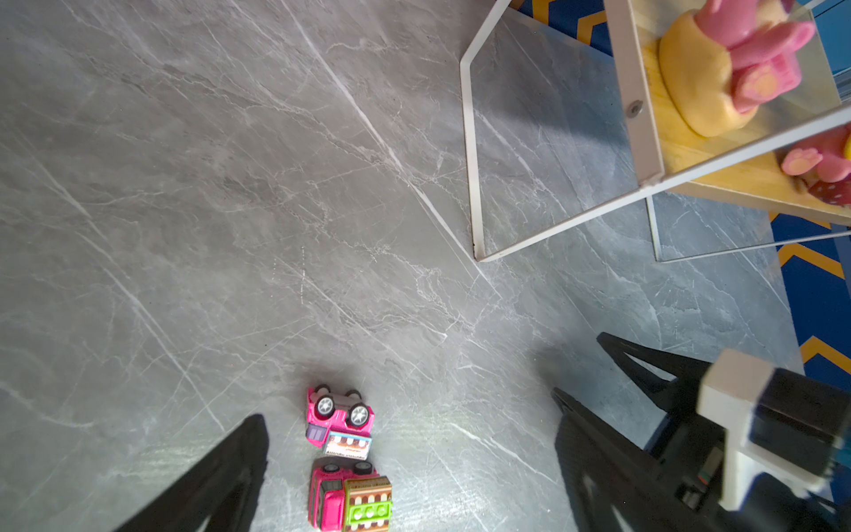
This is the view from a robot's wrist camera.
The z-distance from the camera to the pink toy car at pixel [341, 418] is 19.3 centimetres.
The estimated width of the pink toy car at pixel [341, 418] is 4.4 centimetres.
